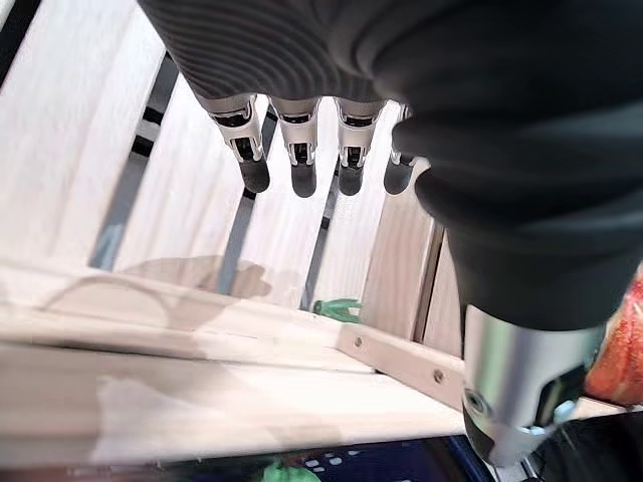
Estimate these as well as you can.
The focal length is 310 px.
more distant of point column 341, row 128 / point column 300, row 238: point column 300, row 238
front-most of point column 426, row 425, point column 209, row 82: point column 209, row 82
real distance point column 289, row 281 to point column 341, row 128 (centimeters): 14.8
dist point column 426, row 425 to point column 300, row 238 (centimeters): 16.5
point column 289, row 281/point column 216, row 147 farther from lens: point column 289, row 281
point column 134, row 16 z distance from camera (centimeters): 19.2
